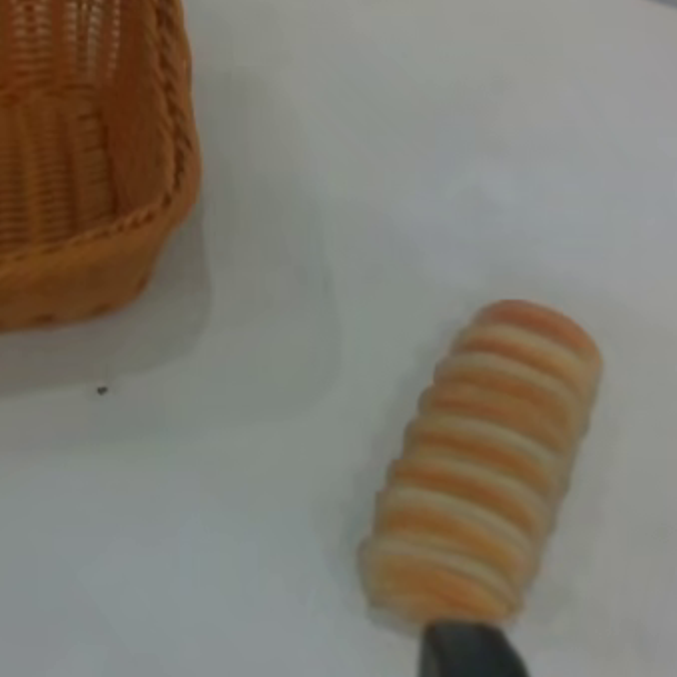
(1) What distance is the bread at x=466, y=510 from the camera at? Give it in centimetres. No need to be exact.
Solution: 45 cm
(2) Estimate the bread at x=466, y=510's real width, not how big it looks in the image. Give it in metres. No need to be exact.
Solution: 0.06 m
